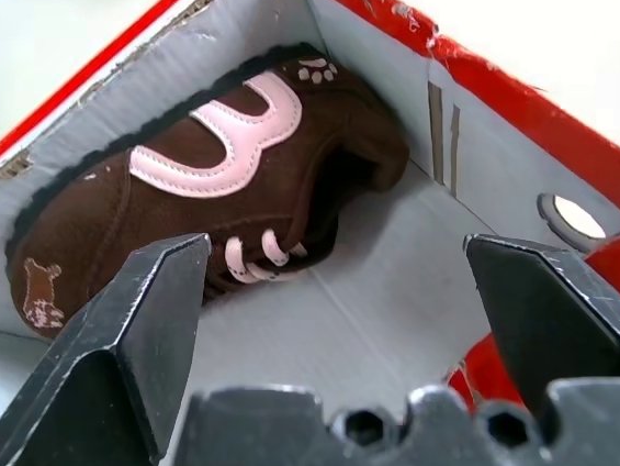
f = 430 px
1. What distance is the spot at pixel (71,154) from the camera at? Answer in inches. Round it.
7 in.
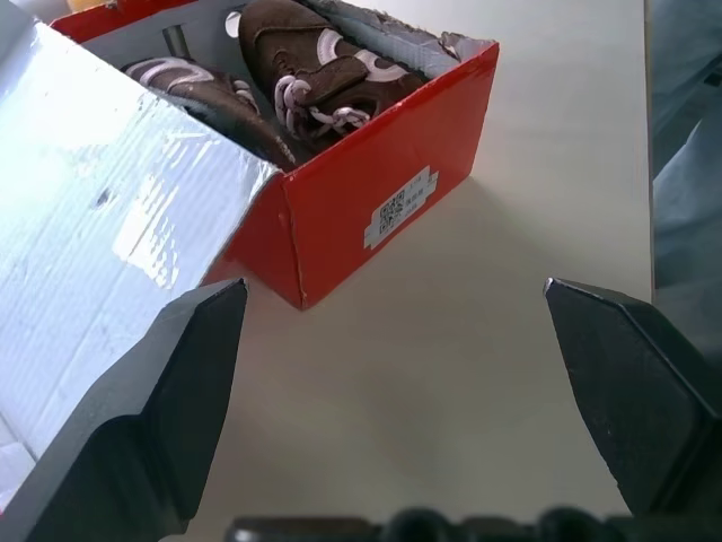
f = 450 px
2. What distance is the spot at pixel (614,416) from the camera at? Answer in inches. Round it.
3 in.
